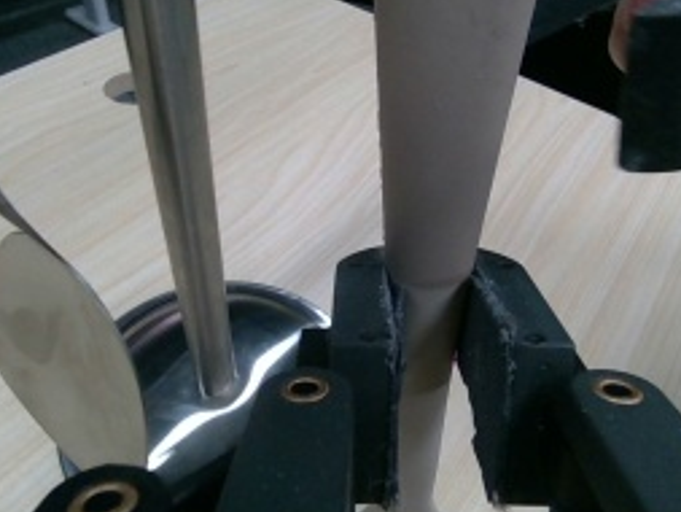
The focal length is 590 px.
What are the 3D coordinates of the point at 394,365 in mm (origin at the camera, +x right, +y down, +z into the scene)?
(7, 15, 78)

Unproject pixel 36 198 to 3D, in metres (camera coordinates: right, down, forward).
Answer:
(-0.194, -0.037, 0.384)

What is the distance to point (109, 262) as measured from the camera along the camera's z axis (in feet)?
1.154

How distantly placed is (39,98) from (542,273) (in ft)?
1.288

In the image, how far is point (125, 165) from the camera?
0.413 metres

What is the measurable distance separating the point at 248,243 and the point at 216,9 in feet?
1.046

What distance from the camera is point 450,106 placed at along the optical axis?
67mm

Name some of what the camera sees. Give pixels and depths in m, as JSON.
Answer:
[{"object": "beige wooden spoon", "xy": [450, 111], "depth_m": 0.068}]

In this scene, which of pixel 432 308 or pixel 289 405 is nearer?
pixel 289 405

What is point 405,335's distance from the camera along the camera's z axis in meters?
0.098

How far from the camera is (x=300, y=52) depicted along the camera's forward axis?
1.758 feet

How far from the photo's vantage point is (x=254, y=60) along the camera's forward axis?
0.520m

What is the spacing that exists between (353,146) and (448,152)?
14.93 inches

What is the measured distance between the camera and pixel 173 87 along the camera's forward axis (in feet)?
0.515

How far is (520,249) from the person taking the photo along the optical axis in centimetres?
38.5

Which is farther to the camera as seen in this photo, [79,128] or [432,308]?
[79,128]

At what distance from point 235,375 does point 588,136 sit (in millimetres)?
365
